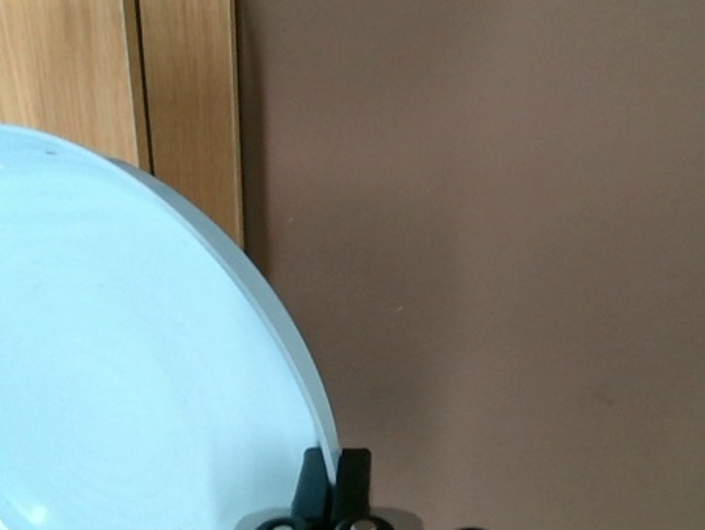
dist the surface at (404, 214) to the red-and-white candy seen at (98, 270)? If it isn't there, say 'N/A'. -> N/A
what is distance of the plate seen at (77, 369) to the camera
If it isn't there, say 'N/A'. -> roughly 8 inches
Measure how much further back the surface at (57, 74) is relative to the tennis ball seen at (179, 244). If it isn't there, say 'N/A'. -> N/A
